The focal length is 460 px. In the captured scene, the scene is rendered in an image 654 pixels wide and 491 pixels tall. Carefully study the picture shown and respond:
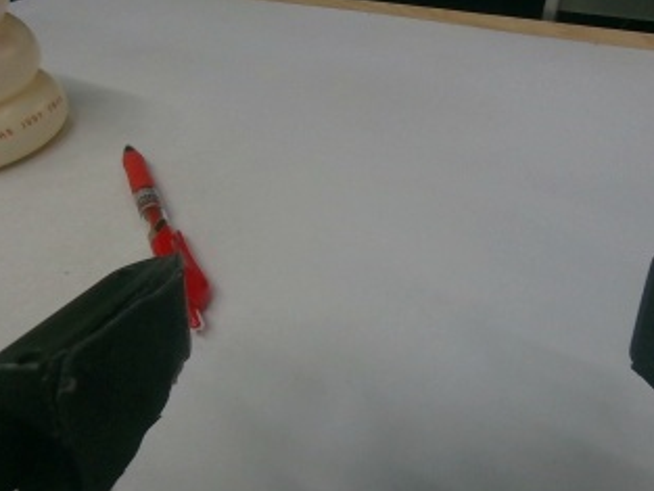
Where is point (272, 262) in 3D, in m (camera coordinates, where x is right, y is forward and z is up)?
(-0.023, 0.199, -0.007)

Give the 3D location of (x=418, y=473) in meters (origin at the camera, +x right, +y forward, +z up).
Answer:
(0.027, 0.131, -0.067)

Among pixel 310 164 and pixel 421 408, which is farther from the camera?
pixel 310 164

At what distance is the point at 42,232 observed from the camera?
0.231m

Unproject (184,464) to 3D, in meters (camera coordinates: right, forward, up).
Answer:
(-0.043, 0.141, -0.067)

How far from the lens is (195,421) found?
0.496 feet

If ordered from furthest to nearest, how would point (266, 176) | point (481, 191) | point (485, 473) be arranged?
point (266, 176), point (481, 191), point (485, 473)

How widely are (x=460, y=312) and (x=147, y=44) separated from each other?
0.373 metres

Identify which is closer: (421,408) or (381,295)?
(421,408)

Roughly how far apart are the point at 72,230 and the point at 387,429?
17.9cm

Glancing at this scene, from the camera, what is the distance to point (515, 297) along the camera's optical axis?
172 millimetres

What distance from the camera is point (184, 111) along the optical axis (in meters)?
0.309

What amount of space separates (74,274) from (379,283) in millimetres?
133

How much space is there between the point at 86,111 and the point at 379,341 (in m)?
0.273

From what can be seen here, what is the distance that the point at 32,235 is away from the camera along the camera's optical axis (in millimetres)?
231

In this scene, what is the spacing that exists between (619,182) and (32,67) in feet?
1.062

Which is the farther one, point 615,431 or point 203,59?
point 203,59

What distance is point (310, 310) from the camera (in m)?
0.179

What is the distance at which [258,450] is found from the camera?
0.142 meters

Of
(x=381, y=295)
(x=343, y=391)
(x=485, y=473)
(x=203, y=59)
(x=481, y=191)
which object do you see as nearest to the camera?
(x=485, y=473)

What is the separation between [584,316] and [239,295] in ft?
0.439

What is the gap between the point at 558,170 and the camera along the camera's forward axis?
0.738 ft

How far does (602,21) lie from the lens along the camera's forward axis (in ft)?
4.629
